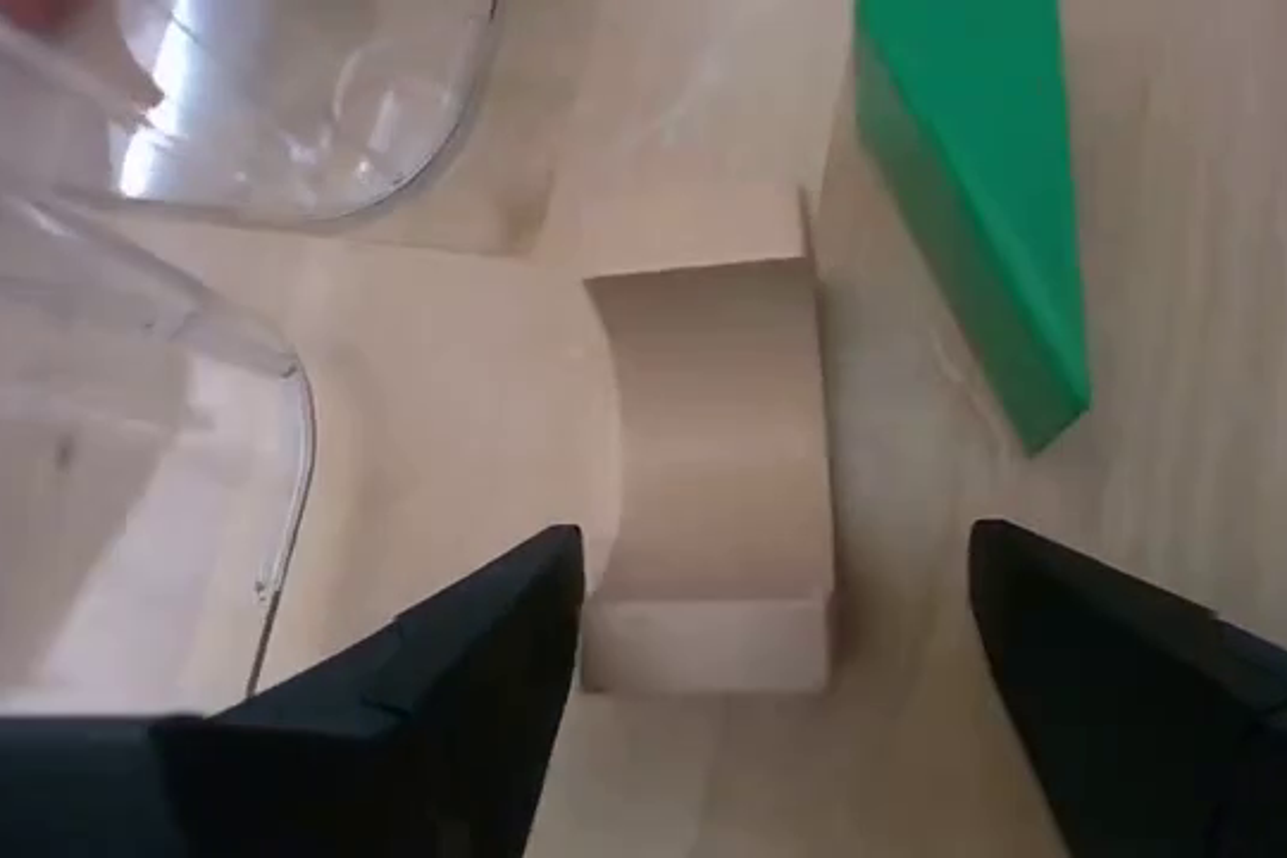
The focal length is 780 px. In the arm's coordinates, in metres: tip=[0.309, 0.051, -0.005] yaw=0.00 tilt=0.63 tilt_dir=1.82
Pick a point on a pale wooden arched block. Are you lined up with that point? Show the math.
Pale wooden arched block: at (711, 454)
Spot straight below the gripper: (776, 571)
Offset right in the image ~ -0.009 m
Offset up in the image ~ 0.017 m
Image right, in the arm's axes = (cos(yaw), sin(yaw)) = (cos(0.00), sin(0.00)) = (1.000, 0.000)
Image up, in the arm's axes = (-sin(yaw), cos(yaw)) = (0.000, 1.000)
Move = offset right * image right + offset up * image up = -0.009 * (1.000, 0.000) + 0.017 * (0.000, 1.000) = (-0.009, 0.017) m
New position = tip + move = (0.309, 0.051) + (-0.009, 0.017) = (0.300, 0.068) m
Distance to move = sqrt((-0.009)**2 + 0.017**2) = 0.019 m
Lined up (within 0.02 m)? 0.019 < 0.02, so yes
